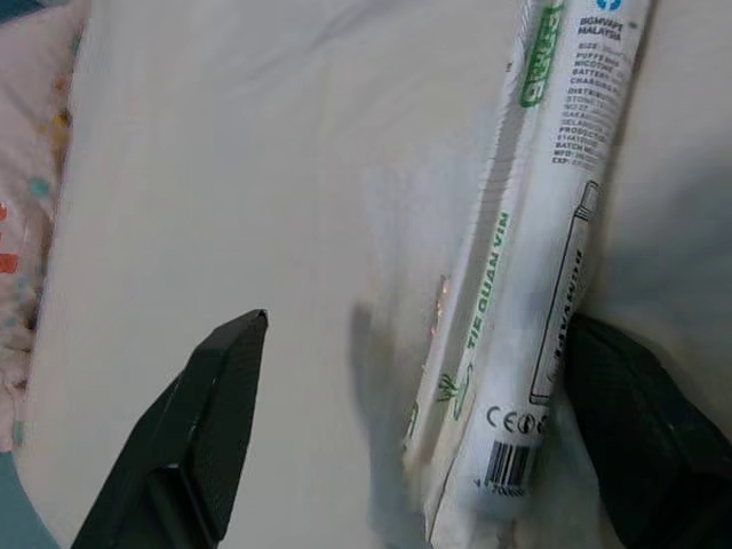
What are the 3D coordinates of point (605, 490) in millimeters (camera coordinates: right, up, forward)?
(43, -40, 84)

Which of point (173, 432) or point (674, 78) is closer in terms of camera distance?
point (173, 432)

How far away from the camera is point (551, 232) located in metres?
0.09

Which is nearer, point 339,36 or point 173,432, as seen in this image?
point 173,432

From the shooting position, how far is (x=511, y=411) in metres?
0.09

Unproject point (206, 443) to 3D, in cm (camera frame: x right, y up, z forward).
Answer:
(-2.4, -2.7, 7.1)

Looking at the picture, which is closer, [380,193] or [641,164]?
[641,164]

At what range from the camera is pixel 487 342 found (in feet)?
0.31

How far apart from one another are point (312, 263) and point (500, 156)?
6.0 cm

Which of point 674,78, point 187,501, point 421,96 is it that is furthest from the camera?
point 421,96

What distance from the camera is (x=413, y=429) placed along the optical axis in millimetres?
106

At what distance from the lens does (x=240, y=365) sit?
89 mm

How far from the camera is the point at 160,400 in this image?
0.245 feet

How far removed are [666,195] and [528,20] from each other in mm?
46

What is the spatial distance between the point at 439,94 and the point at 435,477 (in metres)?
0.09

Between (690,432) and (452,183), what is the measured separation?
6.7 cm

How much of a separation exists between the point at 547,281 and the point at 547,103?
0.116 feet

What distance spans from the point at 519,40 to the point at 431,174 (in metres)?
0.03

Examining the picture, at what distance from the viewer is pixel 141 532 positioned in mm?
62

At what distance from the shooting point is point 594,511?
0.09 m

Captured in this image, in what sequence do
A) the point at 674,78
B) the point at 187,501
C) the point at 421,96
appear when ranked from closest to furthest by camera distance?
the point at 187,501
the point at 674,78
the point at 421,96

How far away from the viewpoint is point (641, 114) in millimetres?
92

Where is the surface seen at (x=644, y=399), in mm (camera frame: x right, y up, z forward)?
(43, -20, 72)
